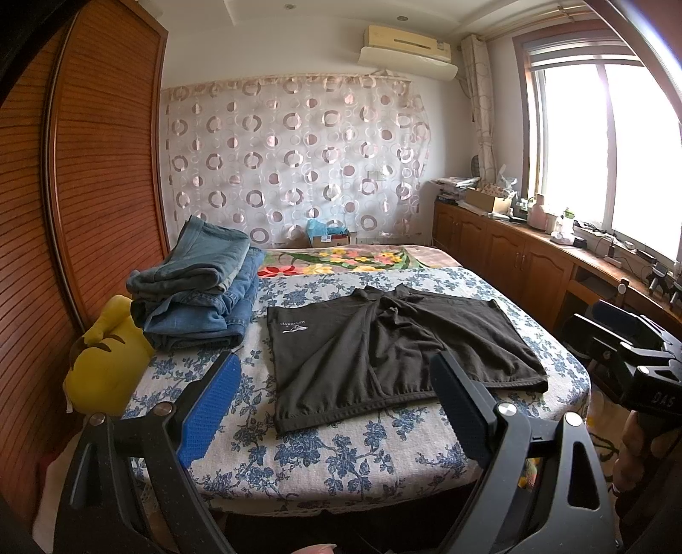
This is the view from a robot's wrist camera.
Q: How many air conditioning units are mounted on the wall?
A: One unit
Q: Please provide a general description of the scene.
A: The photo shows a bedroom in which a dark garment is spread out on a bed beside a stack of folded denim. Wooden wardrobe doors stand on the left, while a long wooden cabinet holding assorted items runs beneath a bright window on the right. Gripper jaws extend into view from the bottom of the image.
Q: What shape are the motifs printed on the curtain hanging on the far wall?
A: Circular rings
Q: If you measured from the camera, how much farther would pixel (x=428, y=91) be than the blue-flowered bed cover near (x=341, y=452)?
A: 1.42 m.
